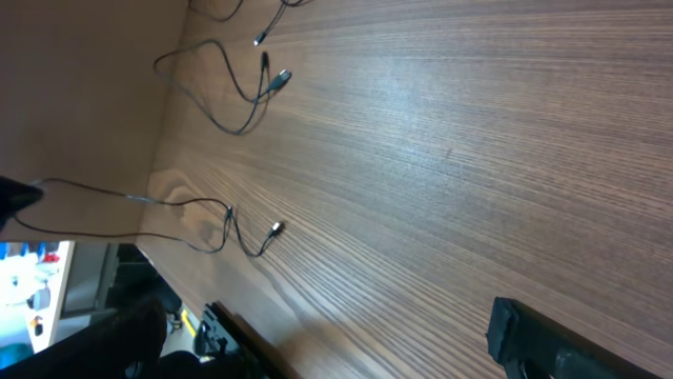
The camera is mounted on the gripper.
The distance between the lens and the surface at (329, 347) is 43.6 centimeters.
Taking depth into account, the surface at (47, 351) and the surface at (329, 347) are 41.5 centimeters apart.
From where the picture was taken, the surface at (644, 184) is about 25.7 centimeters away.
The distance from the camera to the surface at (47, 351) is 6.2 centimeters.
Seen from the camera, the surface at (403, 308) lies at a depth of 37.5 centimeters.
The range offset of the surface at (638, 186) beyond the surface at (554, 328) is 18.5 centimeters.
